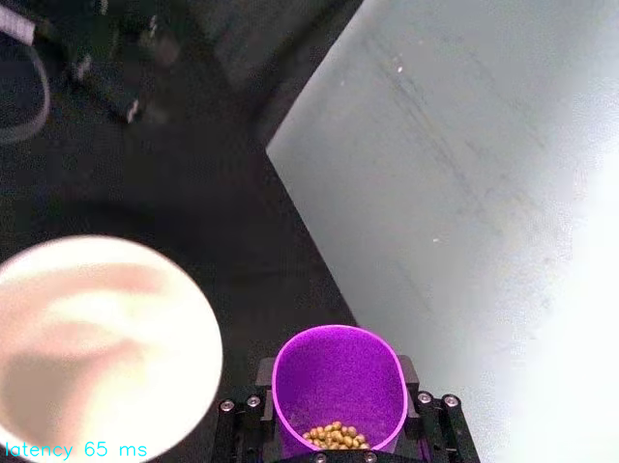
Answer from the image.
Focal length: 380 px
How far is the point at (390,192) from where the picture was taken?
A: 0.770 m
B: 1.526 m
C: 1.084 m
A
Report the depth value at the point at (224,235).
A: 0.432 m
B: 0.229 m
A
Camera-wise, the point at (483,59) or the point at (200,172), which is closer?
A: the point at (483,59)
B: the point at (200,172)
B
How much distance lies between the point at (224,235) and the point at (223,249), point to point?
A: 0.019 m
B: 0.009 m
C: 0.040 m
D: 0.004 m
A
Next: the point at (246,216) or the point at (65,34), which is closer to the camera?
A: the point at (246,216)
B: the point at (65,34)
B
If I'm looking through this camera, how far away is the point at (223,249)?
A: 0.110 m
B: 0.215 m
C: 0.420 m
C
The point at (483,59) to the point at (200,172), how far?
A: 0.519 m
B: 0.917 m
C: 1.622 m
A
